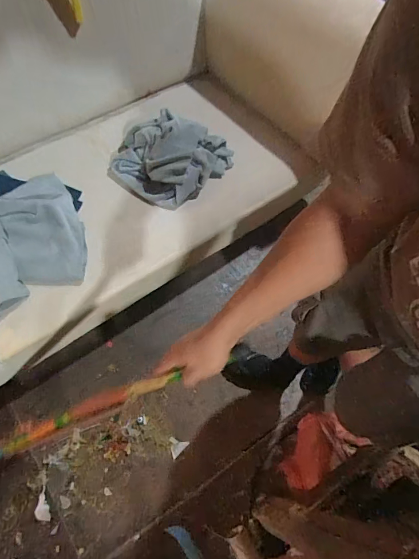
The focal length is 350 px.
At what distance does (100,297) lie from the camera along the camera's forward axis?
94.7 centimetres

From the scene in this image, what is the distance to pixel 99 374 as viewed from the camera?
1.078 meters

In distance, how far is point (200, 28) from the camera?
4.091 ft

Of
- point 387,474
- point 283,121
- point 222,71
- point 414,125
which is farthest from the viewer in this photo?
point 283,121

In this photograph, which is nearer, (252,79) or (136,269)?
(136,269)

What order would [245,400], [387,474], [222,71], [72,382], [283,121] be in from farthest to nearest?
[283,121]
[222,71]
[245,400]
[72,382]
[387,474]

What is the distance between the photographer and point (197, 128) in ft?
3.728

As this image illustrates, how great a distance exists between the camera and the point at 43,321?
882 millimetres

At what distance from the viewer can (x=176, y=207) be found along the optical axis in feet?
3.605

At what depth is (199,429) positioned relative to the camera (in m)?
1.106

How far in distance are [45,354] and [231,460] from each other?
0.652 metres

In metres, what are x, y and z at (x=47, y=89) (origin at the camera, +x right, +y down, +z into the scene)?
(-0.574, -0.669, 1.163)

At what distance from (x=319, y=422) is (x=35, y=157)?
1.281 m

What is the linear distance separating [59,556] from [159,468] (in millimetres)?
340

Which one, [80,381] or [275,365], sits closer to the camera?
[80,381]

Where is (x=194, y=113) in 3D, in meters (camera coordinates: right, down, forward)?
(-0.071, -0.665, 1.408)

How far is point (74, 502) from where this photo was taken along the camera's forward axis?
3.061 feet

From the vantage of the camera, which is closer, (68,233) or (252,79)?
(68,233)

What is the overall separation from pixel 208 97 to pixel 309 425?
1246 millimetres

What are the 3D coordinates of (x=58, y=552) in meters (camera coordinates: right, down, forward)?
(-0.413, 0.740, 0.877)

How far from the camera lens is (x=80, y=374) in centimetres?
106.3

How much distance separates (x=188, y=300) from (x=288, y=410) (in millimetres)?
492

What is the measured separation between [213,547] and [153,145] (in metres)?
1.155
